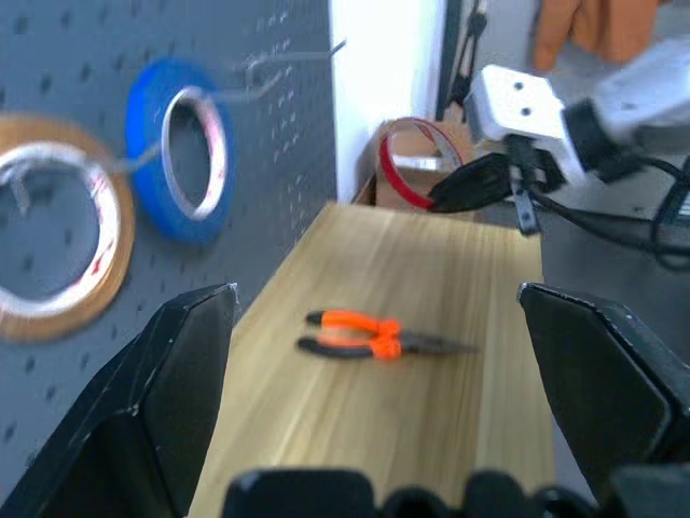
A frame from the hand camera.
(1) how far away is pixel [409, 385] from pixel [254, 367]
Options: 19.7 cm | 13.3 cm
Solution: 13.3 cm
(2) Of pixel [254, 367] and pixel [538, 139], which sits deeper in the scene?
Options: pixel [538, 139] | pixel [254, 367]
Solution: pixel [254, 367]
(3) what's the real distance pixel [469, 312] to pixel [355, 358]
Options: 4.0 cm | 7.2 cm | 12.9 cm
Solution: 12.9 cm
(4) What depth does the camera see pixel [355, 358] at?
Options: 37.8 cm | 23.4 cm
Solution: 37.8 cm
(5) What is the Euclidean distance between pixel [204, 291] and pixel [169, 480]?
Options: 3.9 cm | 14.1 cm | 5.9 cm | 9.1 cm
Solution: 3.9 cm
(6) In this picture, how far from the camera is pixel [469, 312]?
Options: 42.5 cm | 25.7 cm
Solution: 42.5 cm
